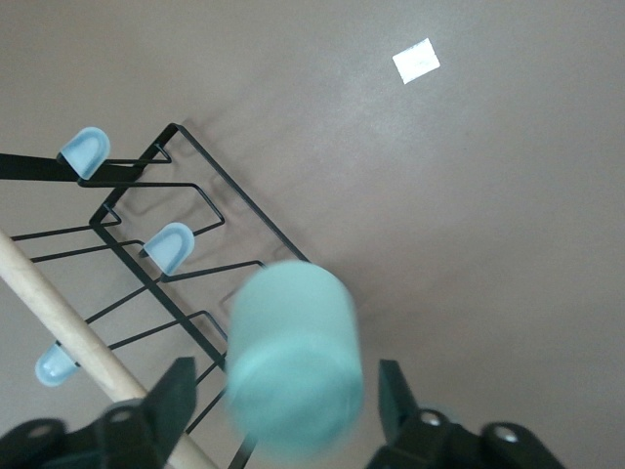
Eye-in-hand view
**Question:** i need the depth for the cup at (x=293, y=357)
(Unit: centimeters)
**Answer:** about 15.4 cm

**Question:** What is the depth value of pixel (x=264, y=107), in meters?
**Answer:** about 0.323 m

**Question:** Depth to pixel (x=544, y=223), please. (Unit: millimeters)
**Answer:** about 295 mm

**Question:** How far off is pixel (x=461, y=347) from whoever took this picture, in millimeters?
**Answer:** about 319 mm

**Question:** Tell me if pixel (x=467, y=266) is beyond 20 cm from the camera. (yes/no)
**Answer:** yes

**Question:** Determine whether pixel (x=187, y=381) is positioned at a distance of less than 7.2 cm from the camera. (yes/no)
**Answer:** no

